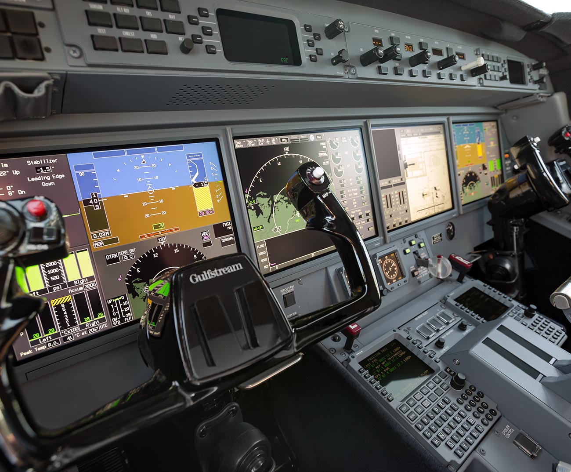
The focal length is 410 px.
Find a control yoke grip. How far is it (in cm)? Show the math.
Location: (348, 251)
Edge pixels: (314, 162), (344, 327)
Span in the image = sqrt((344 - 314)^2 + (327 - 162)^2) = 168 px
Real span: about 20.1 cm
Depth = focal length * real span / span in the image = 410 * 20.1 / 168 = 49.1 cm
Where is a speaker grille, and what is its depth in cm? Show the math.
Location: (218, 95)
Edge pixels: (167, 102), (274, 86)
Span in the image = sqrt((274 - 167)^2 + (102 - 86)^2) = 108 px
Real span: about 15.5 cm
Depth = focal length * real span / span in the image = 410 * 15.5 / 108 = 58.8 cm
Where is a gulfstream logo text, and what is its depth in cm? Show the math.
Location: (215, 273)
Edge pixels: (190, 279), (241, 266)
Span in the image = sqrt((241 - 190)^2 + (279 - 266)^2) = 53 px
Real span: about 5.1 cm
Depth = focal length * real span / span in the image = 410 * 5.1 / 53 = 39.5 cm
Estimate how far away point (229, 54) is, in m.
0.531
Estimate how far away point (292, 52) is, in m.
0.595
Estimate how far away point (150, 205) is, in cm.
60.9
